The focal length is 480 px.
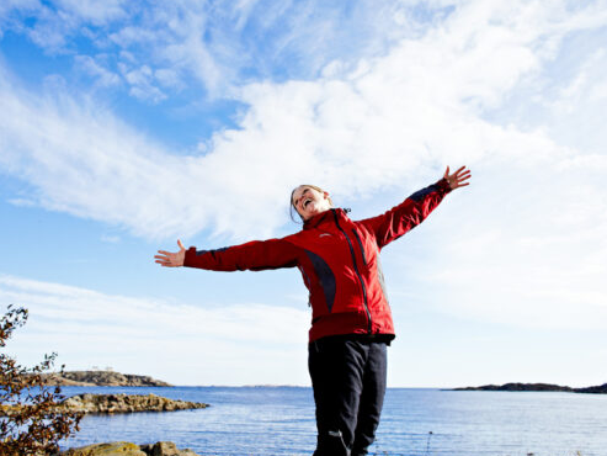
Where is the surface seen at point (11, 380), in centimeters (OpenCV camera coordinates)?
(-407, 213, 649)

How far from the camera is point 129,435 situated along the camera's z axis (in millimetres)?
33535

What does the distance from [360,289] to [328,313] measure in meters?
0.27

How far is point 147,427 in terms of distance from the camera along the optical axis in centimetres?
4091

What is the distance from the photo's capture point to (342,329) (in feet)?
9.91

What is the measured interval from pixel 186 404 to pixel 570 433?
2118 inches

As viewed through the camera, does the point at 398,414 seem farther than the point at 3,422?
Yes

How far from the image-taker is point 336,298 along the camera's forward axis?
3.14m

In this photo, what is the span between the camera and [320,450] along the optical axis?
2.81m

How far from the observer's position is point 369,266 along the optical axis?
134 inches

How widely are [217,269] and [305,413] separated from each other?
66293 mm

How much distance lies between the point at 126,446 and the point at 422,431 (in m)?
33.1

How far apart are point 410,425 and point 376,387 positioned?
158ft

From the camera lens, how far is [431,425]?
46.6m

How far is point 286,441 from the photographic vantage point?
30.5 m

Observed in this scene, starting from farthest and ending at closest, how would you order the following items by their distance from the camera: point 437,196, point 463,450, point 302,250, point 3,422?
point 463,450
point 3,422
point 437,196
point 302,250

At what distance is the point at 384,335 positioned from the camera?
3.16 metres

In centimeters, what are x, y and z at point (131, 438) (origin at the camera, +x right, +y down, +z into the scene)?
(-1177, 1437, 3197)

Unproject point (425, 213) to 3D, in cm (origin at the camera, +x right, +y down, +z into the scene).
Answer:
(103, -12, 404)

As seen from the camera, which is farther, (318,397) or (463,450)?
(463,450)

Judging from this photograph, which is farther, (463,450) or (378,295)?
(463,450)

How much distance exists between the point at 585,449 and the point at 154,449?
88.1 ft

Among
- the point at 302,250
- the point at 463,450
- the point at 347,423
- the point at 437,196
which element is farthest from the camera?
the point at 463,450
